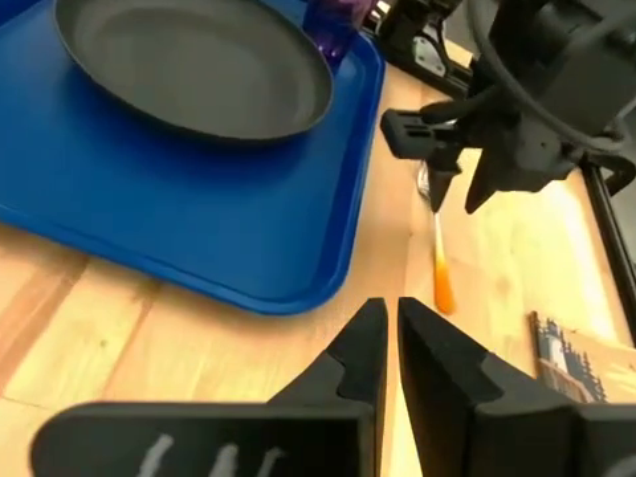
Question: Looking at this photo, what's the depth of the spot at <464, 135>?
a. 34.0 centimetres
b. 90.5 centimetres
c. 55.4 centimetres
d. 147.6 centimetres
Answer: a

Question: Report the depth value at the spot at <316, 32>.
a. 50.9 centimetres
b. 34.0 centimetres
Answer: a

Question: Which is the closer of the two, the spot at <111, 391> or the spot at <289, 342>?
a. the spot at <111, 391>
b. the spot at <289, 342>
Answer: a

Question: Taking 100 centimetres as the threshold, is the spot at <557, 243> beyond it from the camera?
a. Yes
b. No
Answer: b

